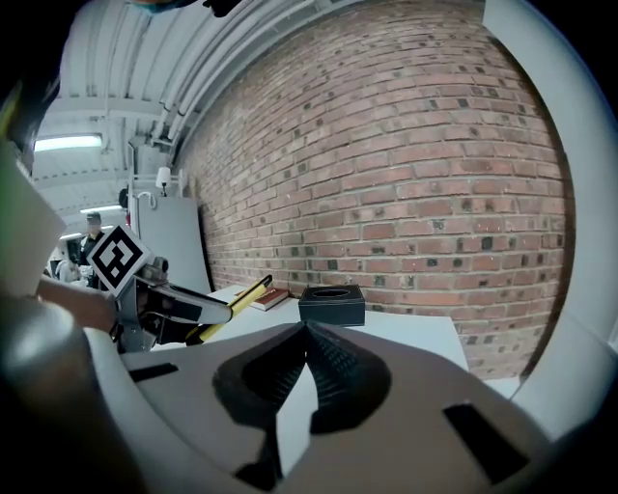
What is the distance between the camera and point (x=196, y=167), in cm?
118.4 cm

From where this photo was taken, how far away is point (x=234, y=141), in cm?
78.5 cm

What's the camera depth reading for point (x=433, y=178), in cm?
33.3 cm

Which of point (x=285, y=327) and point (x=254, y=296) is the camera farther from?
Point (x=254, y=296)

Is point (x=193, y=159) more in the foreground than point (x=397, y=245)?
No

